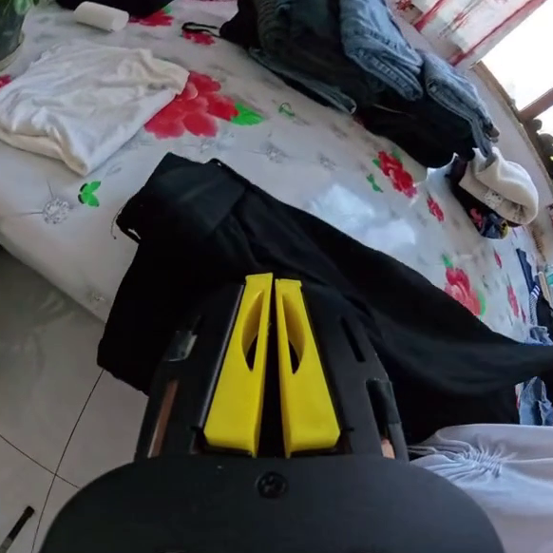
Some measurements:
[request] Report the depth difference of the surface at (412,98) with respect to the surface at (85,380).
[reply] -9.2 inches
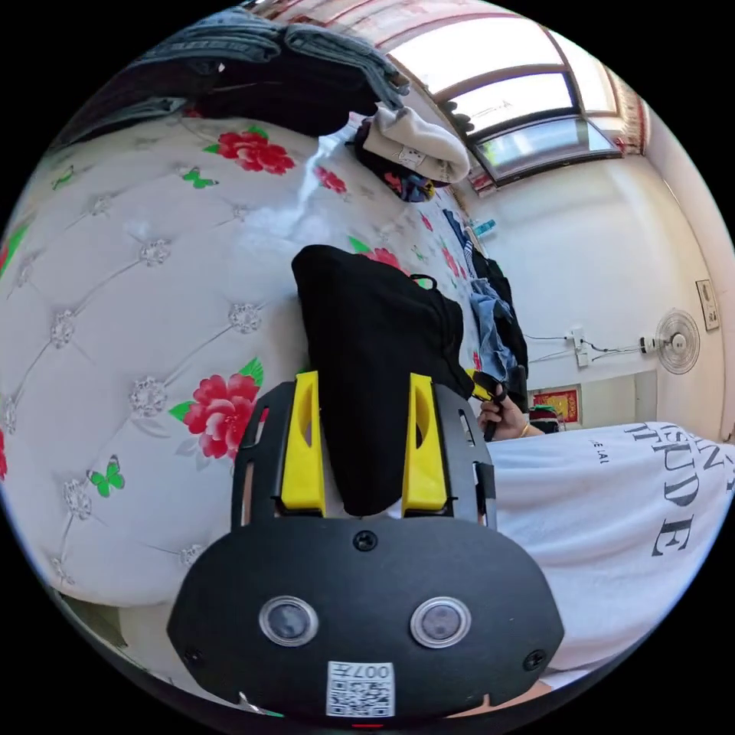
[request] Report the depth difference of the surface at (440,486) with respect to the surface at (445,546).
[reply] 0.9 inches
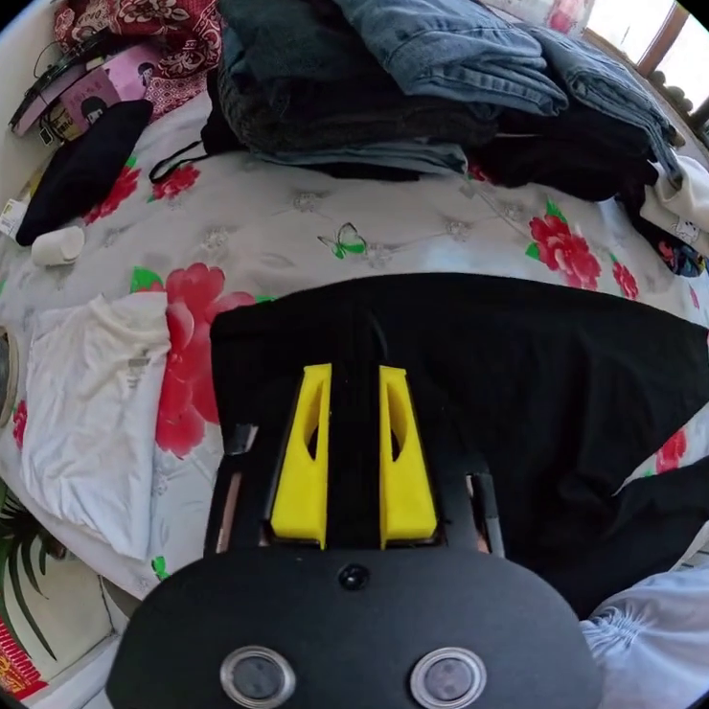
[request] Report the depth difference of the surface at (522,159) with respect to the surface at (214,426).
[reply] 3.0 inches
